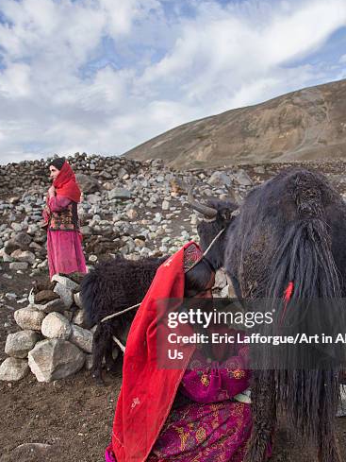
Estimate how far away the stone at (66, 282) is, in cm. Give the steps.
Edge pixels: (52, 276), (79, 288)
Actual size ≈ 28.3 cm
Size in the image = sqrt((79 - 52)^2 + (288 - 276)^2) = 30 px
Focal length ≈ 410 px
Depth = focal length * actual size / size in the image = 410 * 28.3 / 30 = 386.8 cm
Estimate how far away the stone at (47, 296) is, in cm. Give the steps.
Edge pixels: (34, 303), (57, 294)
Actual size ≈ 21.6 cm
Size in the image = sqrt((57 - 34)^2 + (303 - 294)^2) = 25 px
Depth = focal length * actual size / size in the image = 410 * 21.6 / 25 = 354.2 cm
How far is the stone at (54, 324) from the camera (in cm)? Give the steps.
Edge pixels: (41, 326), (71, 326)
Actual size ≈ 25.2 cm
Size in the image = 71 - 41 = 30 px
Depth = focal length * actual size / size in the image = 410 * 25.2 / 30 = 344.4 cm
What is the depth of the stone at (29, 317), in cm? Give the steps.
Edge pixels: (13, 315), (45, 315)
Actual size ≈ 26.9 cm
Size in the image = 45 - 13 = 32 px
Depth = focal length * actual size / size in the image = 410 * 26.9 / 32 = 344.7 cm
